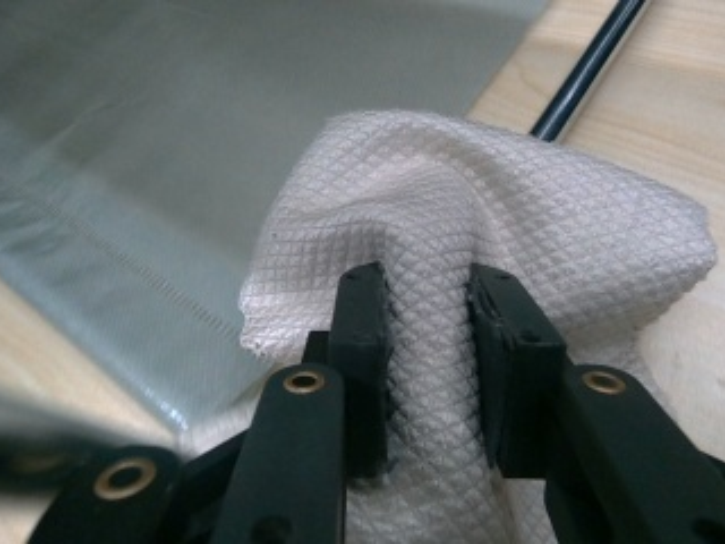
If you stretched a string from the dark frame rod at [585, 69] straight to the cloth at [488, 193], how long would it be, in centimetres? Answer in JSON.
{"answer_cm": 8.8}

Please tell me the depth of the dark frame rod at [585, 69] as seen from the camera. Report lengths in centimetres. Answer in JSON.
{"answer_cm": 16.1}

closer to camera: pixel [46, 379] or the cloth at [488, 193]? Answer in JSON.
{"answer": "cloth at [488, 193]"}

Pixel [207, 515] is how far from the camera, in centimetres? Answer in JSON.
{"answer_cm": 6.2}

